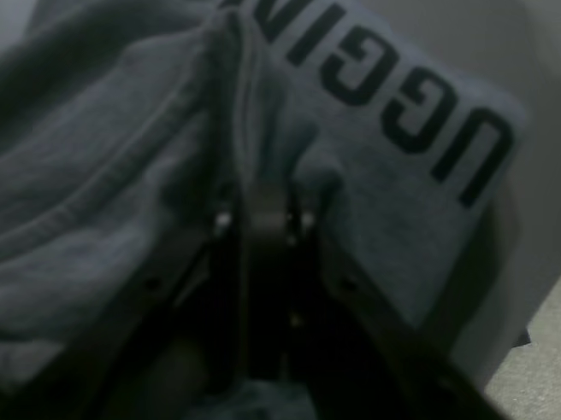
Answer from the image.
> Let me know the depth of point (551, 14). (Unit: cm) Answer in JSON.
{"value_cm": 23.0}
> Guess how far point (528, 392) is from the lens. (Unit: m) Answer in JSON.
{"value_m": 0.917}
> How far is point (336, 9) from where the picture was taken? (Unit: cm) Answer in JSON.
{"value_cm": 18.3}
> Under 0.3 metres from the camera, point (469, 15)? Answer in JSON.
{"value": true}
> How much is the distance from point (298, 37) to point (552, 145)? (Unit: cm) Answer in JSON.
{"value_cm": 12.4}
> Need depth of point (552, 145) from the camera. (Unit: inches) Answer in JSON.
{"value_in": 8.4}
